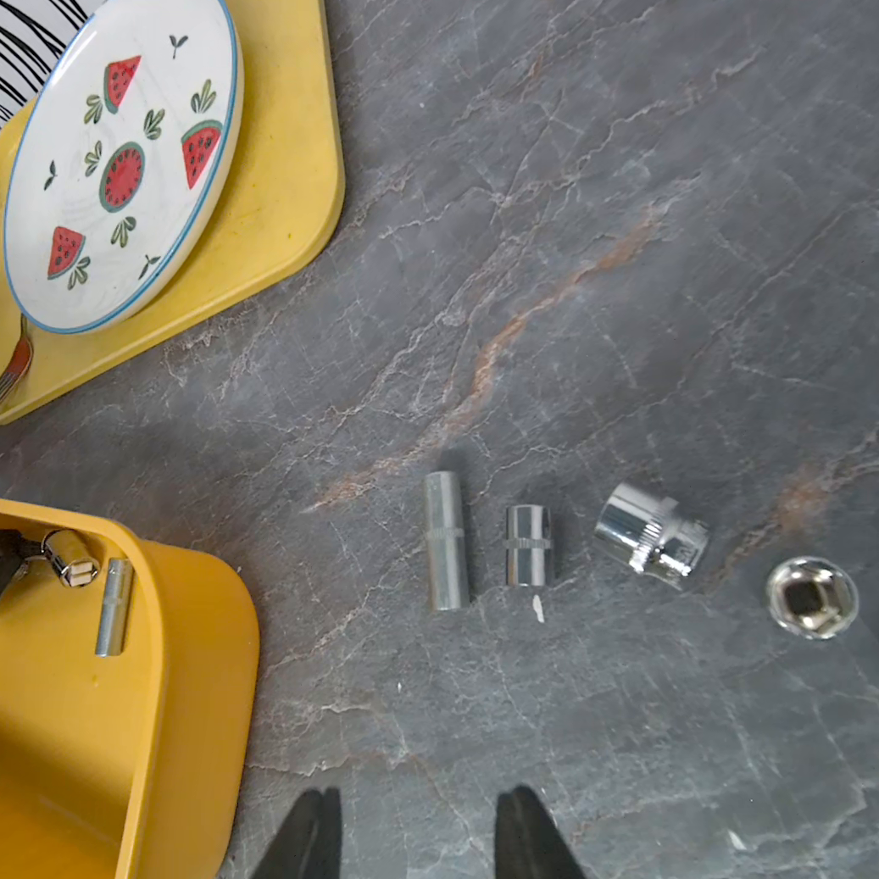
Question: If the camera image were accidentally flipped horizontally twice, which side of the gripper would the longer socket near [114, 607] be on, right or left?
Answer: Left

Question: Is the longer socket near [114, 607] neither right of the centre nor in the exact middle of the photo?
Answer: Yes

